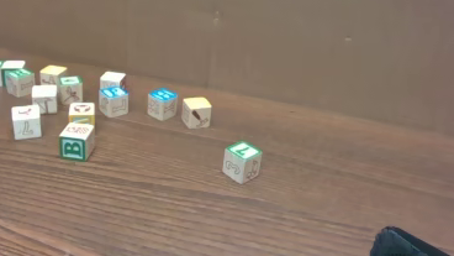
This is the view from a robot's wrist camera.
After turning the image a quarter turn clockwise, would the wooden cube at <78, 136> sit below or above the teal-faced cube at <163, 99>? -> Above
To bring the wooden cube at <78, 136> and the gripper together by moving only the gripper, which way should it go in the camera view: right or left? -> Left
